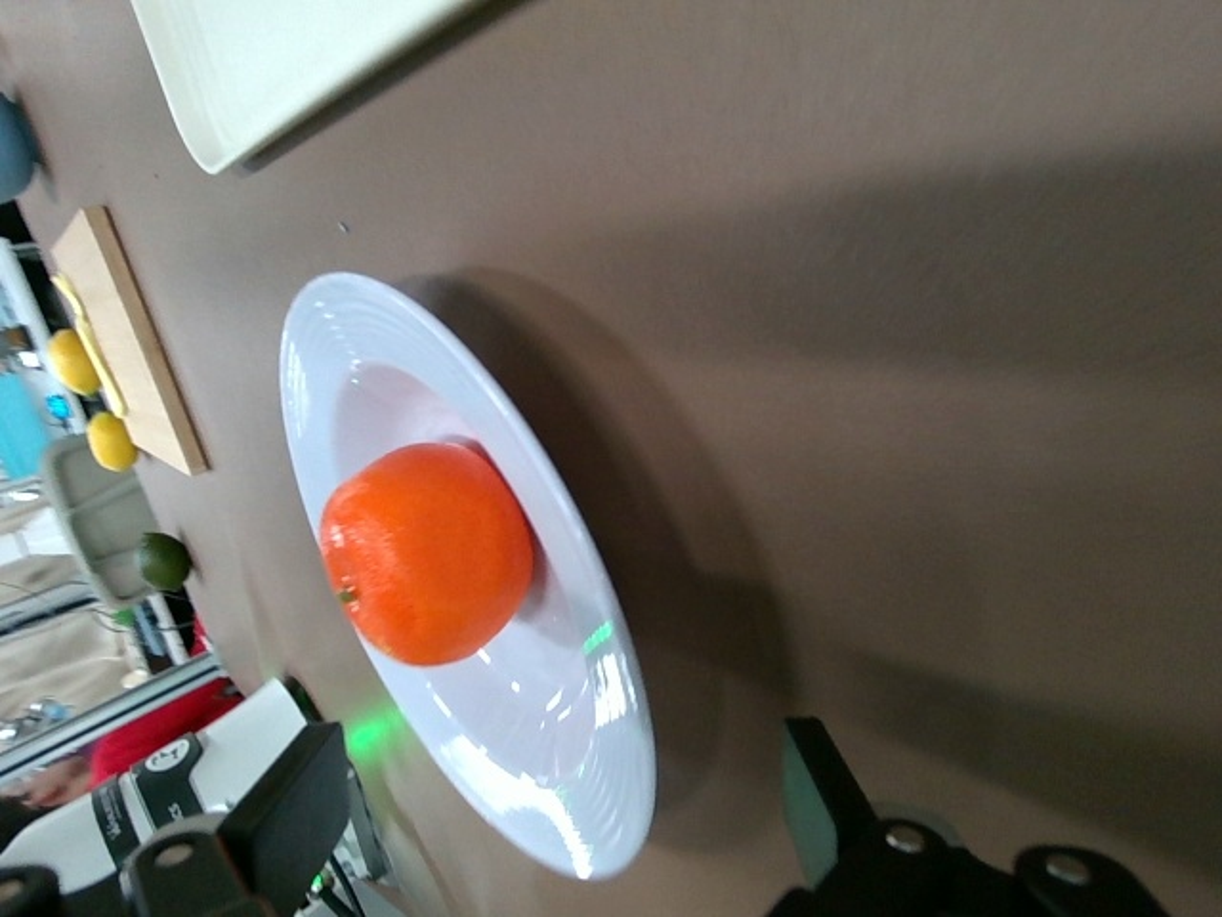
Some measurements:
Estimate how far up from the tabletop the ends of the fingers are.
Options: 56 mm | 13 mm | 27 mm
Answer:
56 mm
